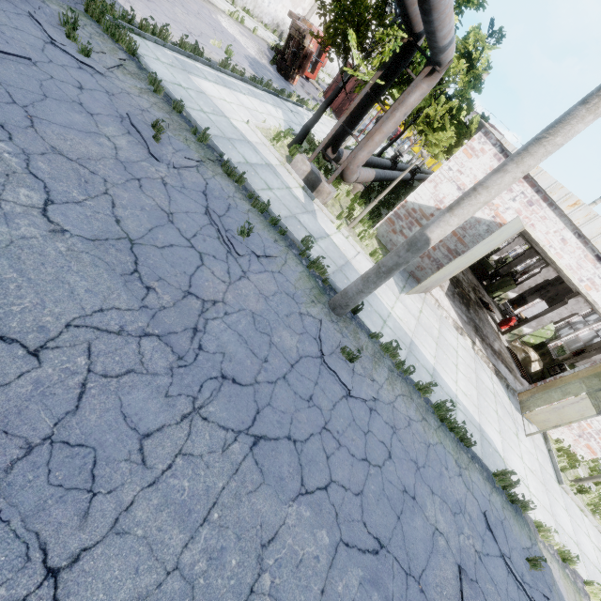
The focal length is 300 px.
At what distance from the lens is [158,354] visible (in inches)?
148

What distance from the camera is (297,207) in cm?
910

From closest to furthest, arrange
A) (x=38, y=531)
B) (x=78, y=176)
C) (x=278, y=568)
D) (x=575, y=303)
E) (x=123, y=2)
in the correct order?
(x=38, y=531)
(x=278, y=568)
(x=78, y=176)
(x=123, y=2)
(x=575, y=303)

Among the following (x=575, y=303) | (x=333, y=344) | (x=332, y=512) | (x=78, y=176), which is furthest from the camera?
(x=575, y=303)

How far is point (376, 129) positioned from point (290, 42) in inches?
699

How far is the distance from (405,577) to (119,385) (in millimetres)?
4609

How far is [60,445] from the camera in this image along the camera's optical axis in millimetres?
2703

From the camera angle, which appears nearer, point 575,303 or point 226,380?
point 226,380

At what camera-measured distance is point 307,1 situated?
28297 millimetres

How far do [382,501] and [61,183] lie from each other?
265 inches

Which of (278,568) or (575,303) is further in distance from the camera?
(575,303)

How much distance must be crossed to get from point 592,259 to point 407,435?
30.3 feet

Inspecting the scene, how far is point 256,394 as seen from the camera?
14.3 ft

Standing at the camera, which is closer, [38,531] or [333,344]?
[38,531]

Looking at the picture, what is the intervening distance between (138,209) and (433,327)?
9.74 m

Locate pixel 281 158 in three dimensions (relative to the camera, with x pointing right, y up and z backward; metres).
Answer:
(-0.66, 4.86, -10.27)

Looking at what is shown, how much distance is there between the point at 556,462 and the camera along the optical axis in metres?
10.5

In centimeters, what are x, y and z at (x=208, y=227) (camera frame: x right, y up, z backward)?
(-179, 141, -581)

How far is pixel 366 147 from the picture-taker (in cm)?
984

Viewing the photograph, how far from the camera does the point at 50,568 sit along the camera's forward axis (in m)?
2.28

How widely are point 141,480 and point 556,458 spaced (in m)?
14.4

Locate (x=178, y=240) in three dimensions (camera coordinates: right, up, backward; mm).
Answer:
(-2066, 1013, -5105)

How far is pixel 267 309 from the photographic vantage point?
555cm
